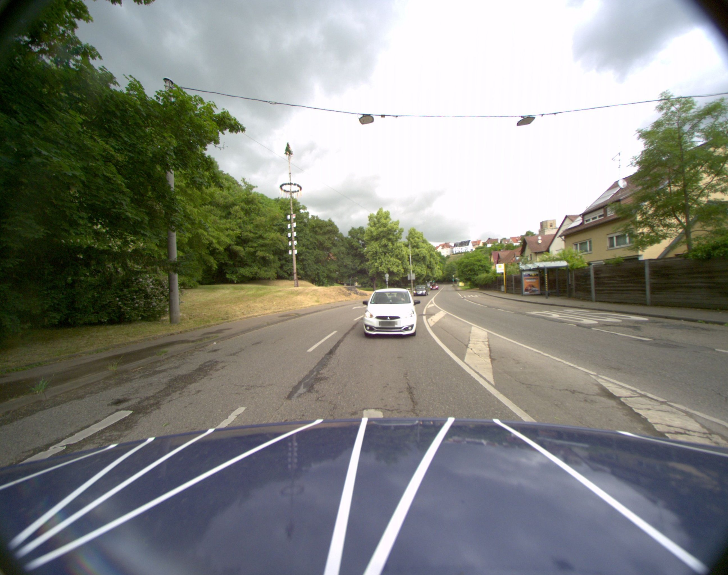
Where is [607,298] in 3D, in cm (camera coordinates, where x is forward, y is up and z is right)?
(1357, -42, 1283)

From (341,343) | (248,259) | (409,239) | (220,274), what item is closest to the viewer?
(341,343)

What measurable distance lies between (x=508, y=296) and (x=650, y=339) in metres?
18.2

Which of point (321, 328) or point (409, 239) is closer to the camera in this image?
point (321, 328)

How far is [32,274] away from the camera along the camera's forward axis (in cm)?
591

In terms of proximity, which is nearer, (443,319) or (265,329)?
(265,329)

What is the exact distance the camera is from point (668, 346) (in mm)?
6323

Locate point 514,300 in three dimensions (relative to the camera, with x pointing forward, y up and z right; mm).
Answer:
(20354, -795, 11886)

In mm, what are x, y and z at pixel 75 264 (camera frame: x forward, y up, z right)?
(6903, 698, -7814)

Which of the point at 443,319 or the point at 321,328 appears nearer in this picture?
the point at 321,328

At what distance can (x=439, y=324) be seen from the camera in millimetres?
10601

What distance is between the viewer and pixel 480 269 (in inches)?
1893

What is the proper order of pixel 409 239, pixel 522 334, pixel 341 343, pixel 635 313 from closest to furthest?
pixel 341 343 → pixel 522 334 → pixel 635 313 → pixel 409 239

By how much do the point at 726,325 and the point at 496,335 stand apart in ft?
20.5

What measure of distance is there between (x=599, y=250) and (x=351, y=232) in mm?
50250

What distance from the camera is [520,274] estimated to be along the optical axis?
86.7 ft

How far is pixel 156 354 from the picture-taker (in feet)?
22.2

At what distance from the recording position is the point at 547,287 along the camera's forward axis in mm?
18159

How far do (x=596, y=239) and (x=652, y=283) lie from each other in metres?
19.4

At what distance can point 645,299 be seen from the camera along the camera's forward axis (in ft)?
37.7

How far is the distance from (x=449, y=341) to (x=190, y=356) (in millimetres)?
7063

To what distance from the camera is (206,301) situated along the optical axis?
57.2 ft

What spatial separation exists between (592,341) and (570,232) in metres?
29.3
